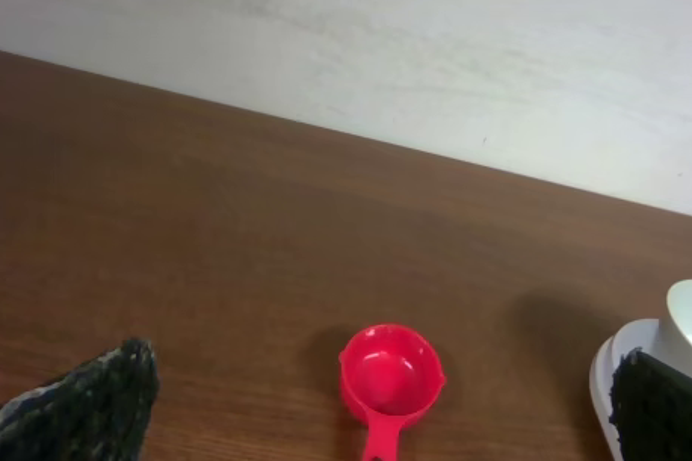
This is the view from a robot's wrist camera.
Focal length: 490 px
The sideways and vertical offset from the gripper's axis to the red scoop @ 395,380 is 1 mm to the right and 155 mm down.
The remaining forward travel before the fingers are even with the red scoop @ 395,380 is 148 mm.
